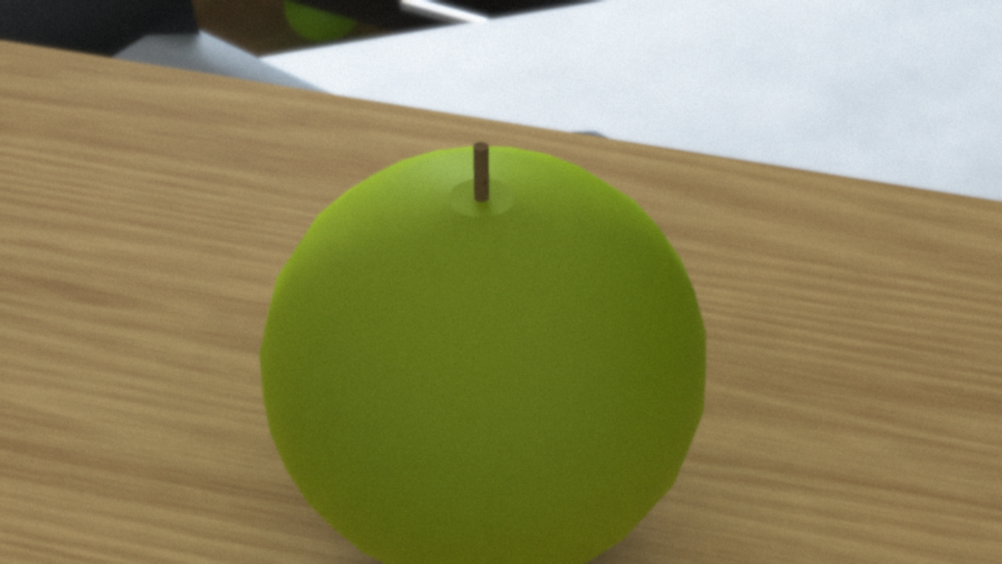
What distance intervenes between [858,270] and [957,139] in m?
0.872

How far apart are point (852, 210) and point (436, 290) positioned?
0.506 ft

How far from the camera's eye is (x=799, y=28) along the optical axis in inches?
58.29

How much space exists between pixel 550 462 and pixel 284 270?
0.060 meters

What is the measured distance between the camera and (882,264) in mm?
543

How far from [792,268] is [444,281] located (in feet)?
0.432

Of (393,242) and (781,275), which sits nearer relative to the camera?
(393,242)

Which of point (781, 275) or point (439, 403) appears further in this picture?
point (781, 275)

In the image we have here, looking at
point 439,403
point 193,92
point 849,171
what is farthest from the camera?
point 849,171

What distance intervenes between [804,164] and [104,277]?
2.858 ft

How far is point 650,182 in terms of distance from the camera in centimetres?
56.6

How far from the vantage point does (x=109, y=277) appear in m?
0.541

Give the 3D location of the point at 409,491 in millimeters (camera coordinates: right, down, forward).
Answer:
(-15, 34, 432)

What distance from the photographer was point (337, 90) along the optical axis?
4.707 ft

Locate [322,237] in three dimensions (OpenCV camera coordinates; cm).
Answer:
(-3.0, -0.7, 44.7)

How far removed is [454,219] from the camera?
43.7 centimetres

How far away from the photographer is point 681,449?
1.474 ft

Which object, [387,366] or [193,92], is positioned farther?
[193,92]

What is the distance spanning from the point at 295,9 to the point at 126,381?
1.758m

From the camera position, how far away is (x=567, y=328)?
428 mm

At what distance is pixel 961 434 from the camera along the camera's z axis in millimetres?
501

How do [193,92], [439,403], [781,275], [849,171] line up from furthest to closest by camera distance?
1. [849,171]
2. [193,92]
3. [781,275]
4. [439,403]

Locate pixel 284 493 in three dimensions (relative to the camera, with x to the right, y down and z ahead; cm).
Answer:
(-3.9, 3.8, 48.9)
